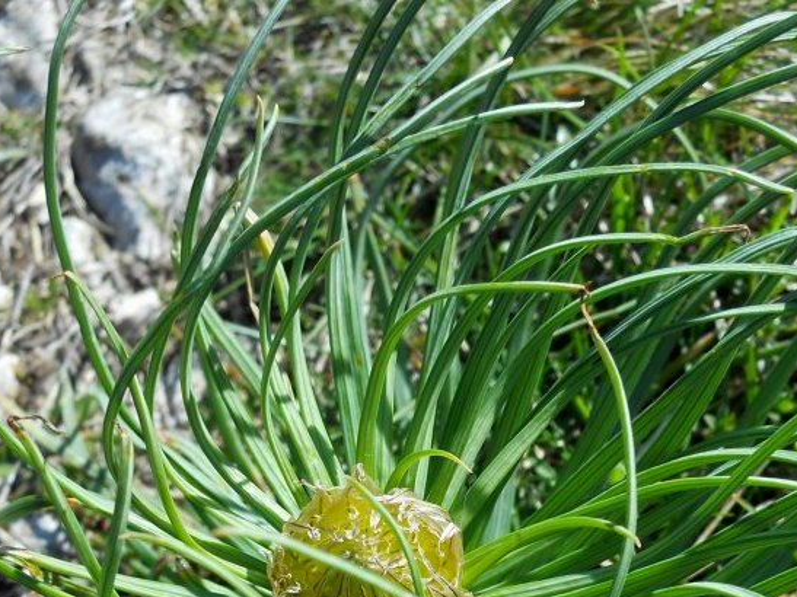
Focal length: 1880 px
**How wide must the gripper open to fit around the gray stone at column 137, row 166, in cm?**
3.7 cm

